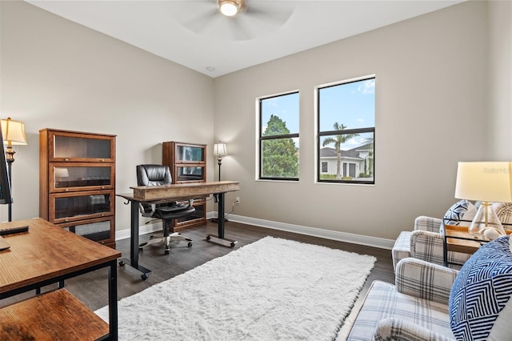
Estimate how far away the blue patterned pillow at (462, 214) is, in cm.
202.9
